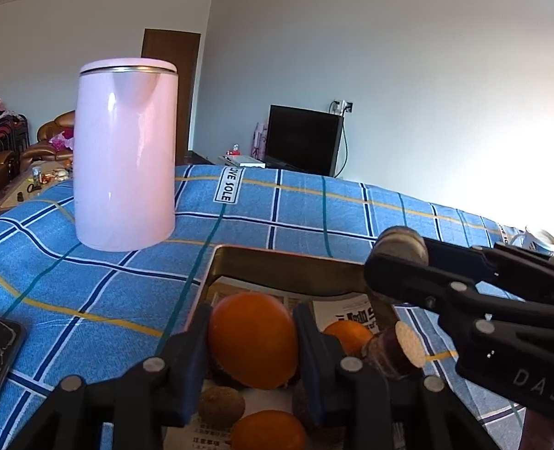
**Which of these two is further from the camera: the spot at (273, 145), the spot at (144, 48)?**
the spot at (144, 48)

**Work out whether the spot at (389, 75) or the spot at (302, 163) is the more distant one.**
the spot at (302, 163)

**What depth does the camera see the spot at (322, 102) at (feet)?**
6.3 ft

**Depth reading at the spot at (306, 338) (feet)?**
0.3 ft

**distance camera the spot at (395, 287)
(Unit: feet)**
0.4 ft

